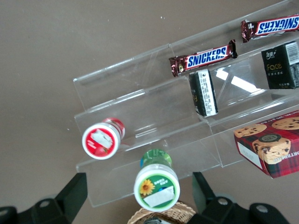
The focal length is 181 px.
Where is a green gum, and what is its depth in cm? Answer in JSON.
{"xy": [157, 184], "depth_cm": 21.0}
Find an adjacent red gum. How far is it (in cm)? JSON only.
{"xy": [104, 138], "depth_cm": 26.8}
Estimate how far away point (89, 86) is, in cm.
42.8
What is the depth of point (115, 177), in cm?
30.0
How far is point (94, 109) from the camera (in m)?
0.434
